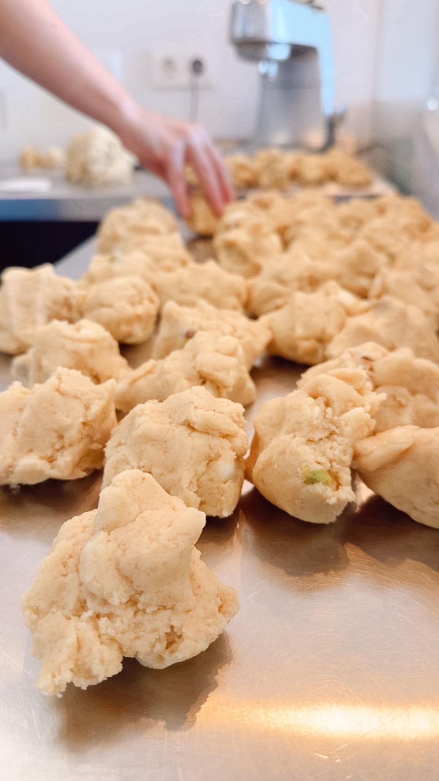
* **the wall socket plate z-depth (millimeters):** 2311
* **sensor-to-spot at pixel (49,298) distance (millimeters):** 1210
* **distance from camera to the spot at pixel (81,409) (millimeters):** 1006
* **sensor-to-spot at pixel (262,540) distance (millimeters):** 962
